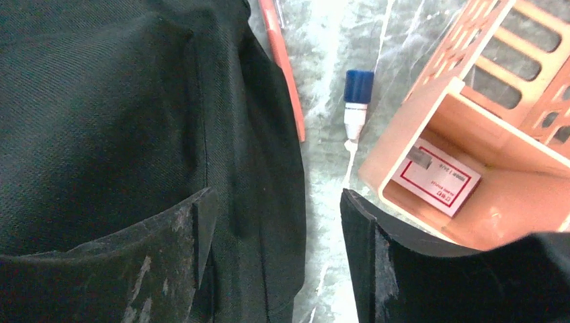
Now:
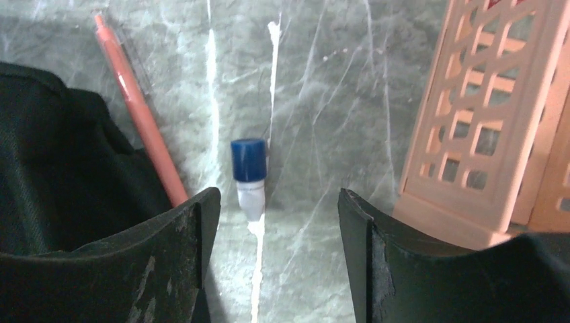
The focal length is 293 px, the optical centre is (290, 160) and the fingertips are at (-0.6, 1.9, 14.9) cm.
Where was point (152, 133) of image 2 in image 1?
[284, 59]
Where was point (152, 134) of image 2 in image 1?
[284, 60]
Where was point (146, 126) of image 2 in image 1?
[280, 53]
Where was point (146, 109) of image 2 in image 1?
[281, 39]
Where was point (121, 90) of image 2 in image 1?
[265, 22]
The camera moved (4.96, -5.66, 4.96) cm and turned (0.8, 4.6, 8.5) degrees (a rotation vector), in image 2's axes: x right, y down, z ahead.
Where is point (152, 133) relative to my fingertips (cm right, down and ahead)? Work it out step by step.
Same point in image 1: (284, 59)
Lens distortion: small
With the camera's turn undone = (284, 59) rotated by (-0.8, -4.6, -8.5) degrees = (246, 67)
Disparity in x = 246 - 152 = 94 px
Pixels from centre = 246 - 290 = -44 px
Depth = (focal length * move right - pixels from centre * move ahead) / disparity = (293 * 4.96 - (-44) * 4.96) / 94 = (1453.28 - (-218.24)) / 94 = 1671.52 / 94 = 17.8 cm
Right of the camera = (x - centre x) * depth / focal length = (152 - 290) * 17.8 / 293 = -8.4 cm
Down from the camera = (y - centre y) * depth / focal length = (133 - 160) * 17.8 / 293 = -1.6 cm
From the fingertips = (right, down, depth) - fingertips = (-8.4, -1.6, 17.8) - (-0.6, 1.9, 14.9) = (-7.8, -3.5, 2.9) cm
Between the fingers? no
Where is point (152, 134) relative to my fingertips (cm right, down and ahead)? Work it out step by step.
Same point in image 1: (284, 60)
Lens distortion: small
With the camera's turn undone = (284, 60) rotated by (-0.8, -4.6, -8.5) degrees = (246, 68)
Disparity in x = 246 - 152 = 94 px
Pixels from centre = 246 - 290 = -44 px
Depth = (focal length * move right - pixels from centre * move ahead) / disparity = (293 * 4.96 - (-44) * 4.96) / 94 = (1453.28 - (-218.24)) / 94 = 1671.52 / 94 = 17.8 cm
Right of the camera = (x - centre x) * depth / focal length = (152 - 290) * 17.8 / 293 = -8.4 cm
Down from the camera = (y - centre y) * depth / focal length = (134 - 160) * 17.8 / 293 = -1.6 cm
From the fingertips = (right, down, depth) - fingertips = (-8.4, -1.6, 17.8) - (-0.6, 1.9, 14.9) = (-7.8, -3.5, 2.9) cm
Between the fingers? no
